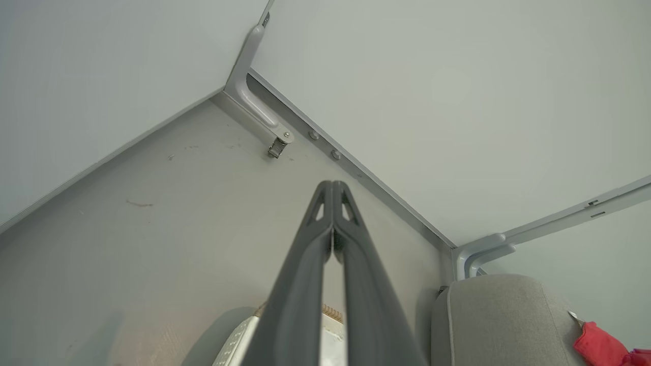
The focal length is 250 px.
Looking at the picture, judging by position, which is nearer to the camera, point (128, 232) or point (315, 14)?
point (128, 232)

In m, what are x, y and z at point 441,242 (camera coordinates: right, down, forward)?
(0.468, 0.279, 1.002)

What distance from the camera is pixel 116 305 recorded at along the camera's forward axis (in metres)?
0.350

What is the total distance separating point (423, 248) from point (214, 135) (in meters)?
0.790

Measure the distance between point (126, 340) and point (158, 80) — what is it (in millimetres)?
378

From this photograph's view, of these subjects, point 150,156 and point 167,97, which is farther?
point 150,156

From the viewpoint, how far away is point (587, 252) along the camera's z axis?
0.758 meters

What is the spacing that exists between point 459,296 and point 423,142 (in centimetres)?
41.7

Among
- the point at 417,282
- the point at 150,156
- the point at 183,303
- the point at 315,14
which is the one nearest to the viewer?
the point at 183,303

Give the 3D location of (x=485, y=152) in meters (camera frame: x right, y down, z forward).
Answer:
(0.422, -0.057, 0.653)

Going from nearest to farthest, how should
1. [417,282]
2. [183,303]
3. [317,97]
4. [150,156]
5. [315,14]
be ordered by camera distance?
[183,303], [150,156], [315,14], [317,97], [417,282]

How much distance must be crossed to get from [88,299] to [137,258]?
8.0cm

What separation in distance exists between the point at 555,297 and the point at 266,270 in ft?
2.079

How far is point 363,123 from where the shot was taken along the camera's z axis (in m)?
0.700

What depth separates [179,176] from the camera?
50.1 centimetres

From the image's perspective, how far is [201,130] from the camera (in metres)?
0.586

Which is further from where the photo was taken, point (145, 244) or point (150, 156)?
point (150, 156)

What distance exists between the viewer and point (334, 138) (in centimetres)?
75.9

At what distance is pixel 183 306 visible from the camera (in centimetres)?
40.1

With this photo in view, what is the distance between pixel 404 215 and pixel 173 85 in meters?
0.820

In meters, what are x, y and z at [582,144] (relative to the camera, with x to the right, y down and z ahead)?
(0.611, -0.070, 0.568)

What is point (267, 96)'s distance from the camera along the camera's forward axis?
767mm

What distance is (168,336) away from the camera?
1.210 ft
